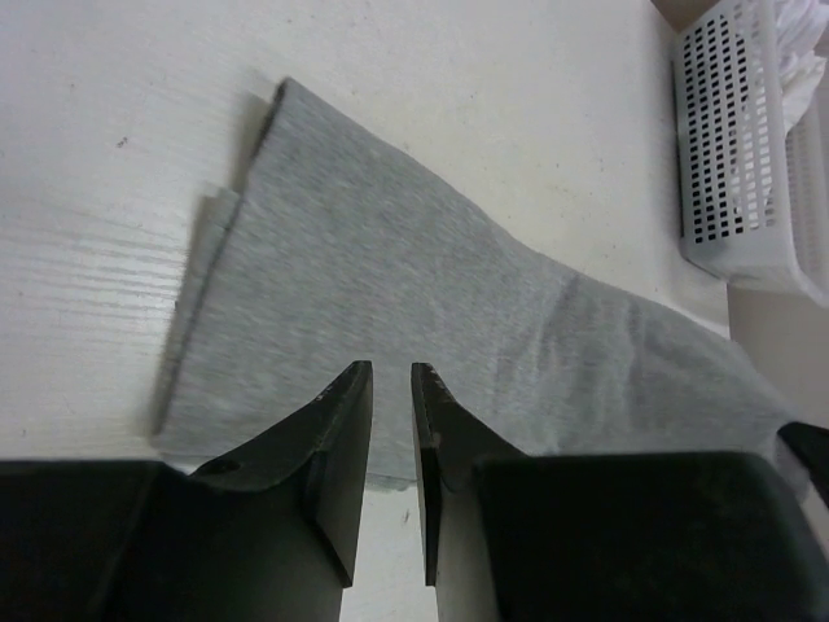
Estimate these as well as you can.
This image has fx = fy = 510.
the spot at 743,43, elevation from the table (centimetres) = 7.5
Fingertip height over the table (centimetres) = 8.6
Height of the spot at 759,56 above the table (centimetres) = 8.8
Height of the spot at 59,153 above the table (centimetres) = 0.0
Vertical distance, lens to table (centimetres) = 20.1
